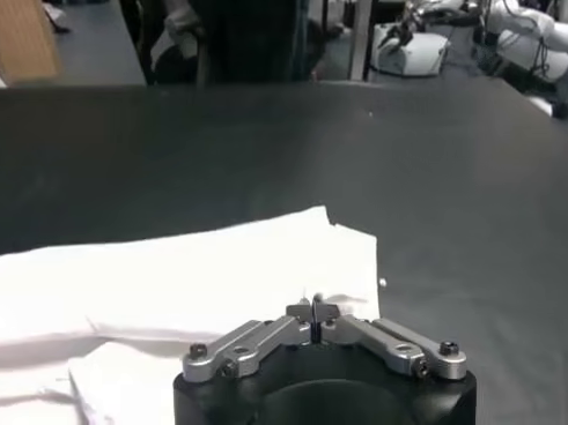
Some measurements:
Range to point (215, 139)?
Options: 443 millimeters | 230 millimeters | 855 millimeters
443 millimeters
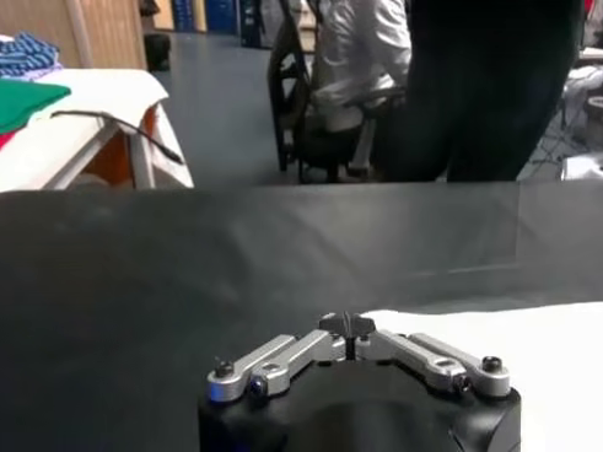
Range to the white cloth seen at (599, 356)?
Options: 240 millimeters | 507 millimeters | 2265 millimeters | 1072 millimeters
240 millimeters
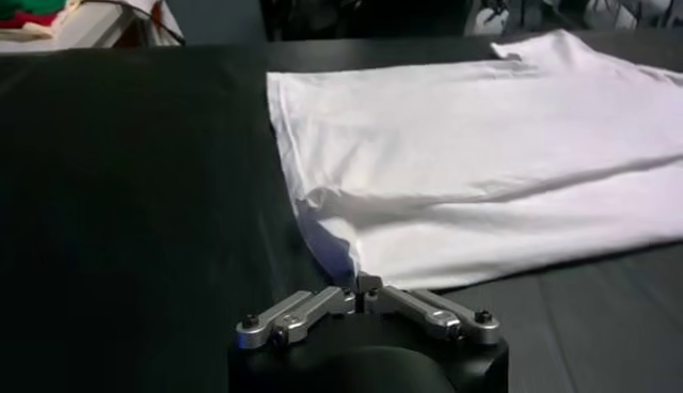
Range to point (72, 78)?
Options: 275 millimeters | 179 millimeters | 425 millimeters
425 millimeters
